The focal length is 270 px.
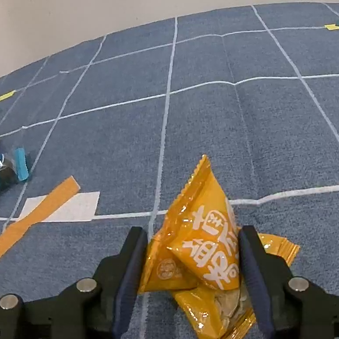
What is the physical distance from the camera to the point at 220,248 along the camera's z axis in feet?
0.336

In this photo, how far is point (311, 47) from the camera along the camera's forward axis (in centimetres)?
24.3

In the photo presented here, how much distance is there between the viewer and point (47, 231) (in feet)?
0.560

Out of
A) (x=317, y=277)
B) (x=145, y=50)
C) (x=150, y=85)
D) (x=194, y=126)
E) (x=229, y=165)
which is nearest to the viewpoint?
(x=317, y=277)

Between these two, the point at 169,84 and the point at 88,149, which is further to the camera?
the point at 169,84

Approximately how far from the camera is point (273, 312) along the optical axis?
0.065 metres

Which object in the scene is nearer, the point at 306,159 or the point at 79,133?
the point at 306,159

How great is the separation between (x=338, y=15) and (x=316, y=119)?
10.37 inches

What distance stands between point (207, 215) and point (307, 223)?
0.193 ft

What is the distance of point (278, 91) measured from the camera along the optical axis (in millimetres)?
205

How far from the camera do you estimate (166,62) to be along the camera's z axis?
11.33 inches

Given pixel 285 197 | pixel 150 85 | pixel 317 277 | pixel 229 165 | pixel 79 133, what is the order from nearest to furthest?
pixel 317 277 < pixel 285 197 < pixel 229 165 < pixel 79 133 < pixel 150 85

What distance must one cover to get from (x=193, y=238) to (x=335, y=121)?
0.141 meters

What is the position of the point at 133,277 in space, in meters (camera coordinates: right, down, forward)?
(-0.013, 0.038, 0.089)

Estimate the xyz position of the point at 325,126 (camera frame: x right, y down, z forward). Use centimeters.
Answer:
(10.9, -3.0, 16.5)

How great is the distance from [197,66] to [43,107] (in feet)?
0.630

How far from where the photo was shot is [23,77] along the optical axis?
42.2 cm

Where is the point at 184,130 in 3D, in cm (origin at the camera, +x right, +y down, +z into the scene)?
(1.1, -2.9, 20.1)

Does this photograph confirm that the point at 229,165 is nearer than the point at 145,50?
Yes

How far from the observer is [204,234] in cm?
10.5

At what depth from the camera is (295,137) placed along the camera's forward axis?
0.166 m

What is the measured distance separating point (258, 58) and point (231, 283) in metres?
0.227

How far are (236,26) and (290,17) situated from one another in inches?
3.23
